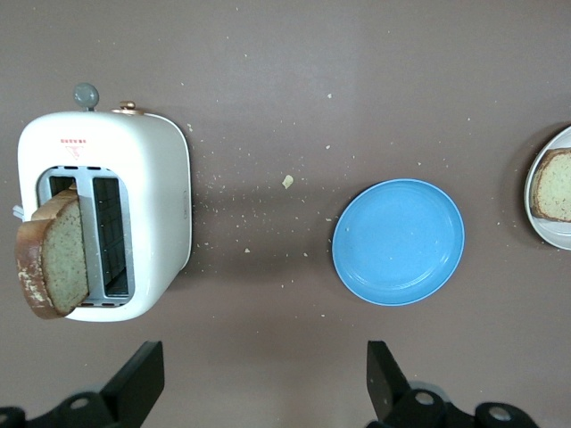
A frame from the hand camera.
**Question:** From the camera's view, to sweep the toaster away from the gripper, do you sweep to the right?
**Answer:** No

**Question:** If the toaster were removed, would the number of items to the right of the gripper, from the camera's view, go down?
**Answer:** No

